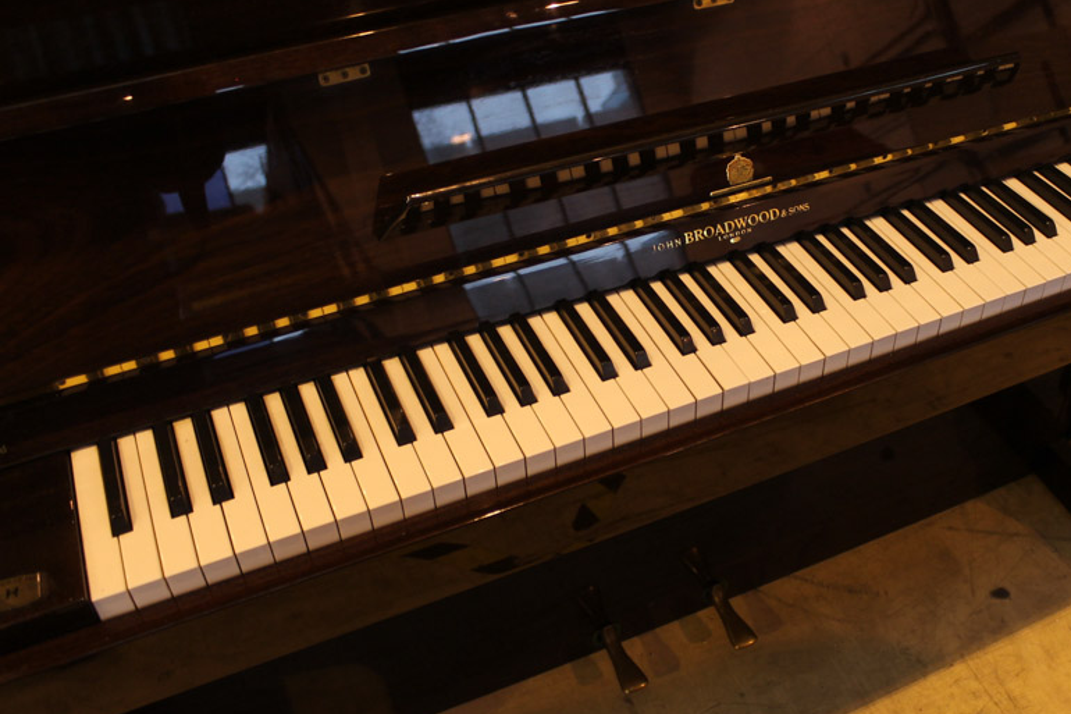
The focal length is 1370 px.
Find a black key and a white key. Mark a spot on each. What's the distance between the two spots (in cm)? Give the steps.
Black key: at (114, 487), depth ≈ 101.8 cm
White key: at (99, 539), depth ≈ 99.6 cm
Gap in the image plane ≈ 3.5 cm
Depth gap = 101.8 - 99.6 = 2.2 cm
Straight-line distance = √(gap in the image plane² + depth gap²) = √(3.5² + 2.2²) = 4.1 cm
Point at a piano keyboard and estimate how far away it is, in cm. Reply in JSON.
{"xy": [646, 358], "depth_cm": 112.2}
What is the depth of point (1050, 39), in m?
1.277
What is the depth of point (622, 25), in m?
1.126
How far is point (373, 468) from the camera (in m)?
1.047
